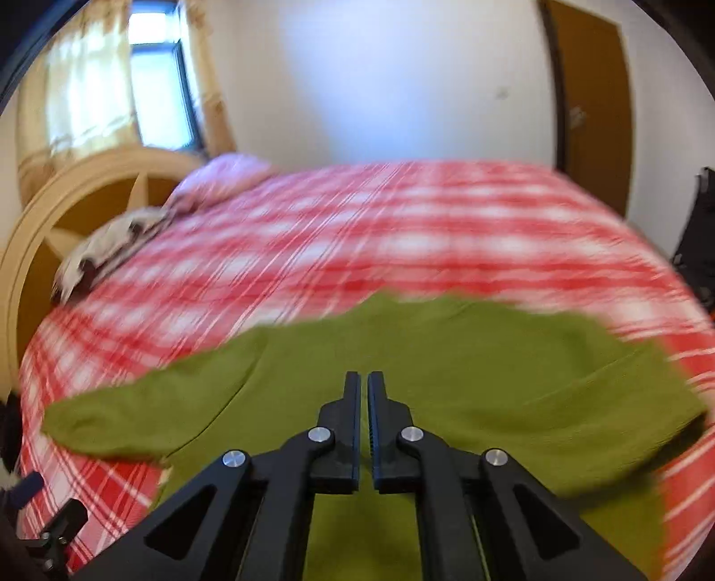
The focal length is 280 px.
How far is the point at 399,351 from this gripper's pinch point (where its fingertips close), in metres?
0.122

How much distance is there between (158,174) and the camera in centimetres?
108.2

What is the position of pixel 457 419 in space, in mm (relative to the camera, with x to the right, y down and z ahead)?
(72, 83, 183)

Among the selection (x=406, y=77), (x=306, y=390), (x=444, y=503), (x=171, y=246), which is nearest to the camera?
(x=444, y=503)

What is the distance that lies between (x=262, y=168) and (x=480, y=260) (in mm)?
1351

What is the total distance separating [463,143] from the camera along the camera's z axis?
168.4 centimetres

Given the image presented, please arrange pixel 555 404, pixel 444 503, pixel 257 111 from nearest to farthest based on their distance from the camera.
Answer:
1. pixel 444 503
2. pixel 555 404
3. pixel 257 111

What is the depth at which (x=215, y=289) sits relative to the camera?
0.424 metres

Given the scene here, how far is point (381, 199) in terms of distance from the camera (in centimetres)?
64.3

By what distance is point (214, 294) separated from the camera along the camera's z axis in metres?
0.414

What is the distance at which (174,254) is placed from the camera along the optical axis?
0.627m

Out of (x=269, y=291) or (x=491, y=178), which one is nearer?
(x=269, y=291)

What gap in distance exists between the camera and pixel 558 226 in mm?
413

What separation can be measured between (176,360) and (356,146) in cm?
207.5

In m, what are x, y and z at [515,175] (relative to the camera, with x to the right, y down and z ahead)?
(0.506, -0.432, 0.719)

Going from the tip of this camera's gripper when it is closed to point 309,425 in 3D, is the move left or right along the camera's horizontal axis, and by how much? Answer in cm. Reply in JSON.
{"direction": "left", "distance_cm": 4.1}

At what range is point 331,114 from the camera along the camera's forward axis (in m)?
1.739

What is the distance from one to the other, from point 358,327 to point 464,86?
210.7cm

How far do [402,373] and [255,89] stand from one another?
2515mm

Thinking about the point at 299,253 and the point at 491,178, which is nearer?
the point at 299,253

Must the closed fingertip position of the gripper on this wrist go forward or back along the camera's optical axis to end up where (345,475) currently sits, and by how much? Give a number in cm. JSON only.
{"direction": "back", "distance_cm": 6.6}

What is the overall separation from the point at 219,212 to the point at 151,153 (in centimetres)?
78.1

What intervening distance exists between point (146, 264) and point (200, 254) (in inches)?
10.20

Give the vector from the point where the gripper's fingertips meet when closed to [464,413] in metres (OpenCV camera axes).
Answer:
(0.077, 0.043, 0.057)

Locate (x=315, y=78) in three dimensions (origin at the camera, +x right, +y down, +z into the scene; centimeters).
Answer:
(-34.4, -177.3, 155.6)

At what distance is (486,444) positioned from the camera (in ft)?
0.528

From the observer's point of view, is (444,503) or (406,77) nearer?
(444,503)
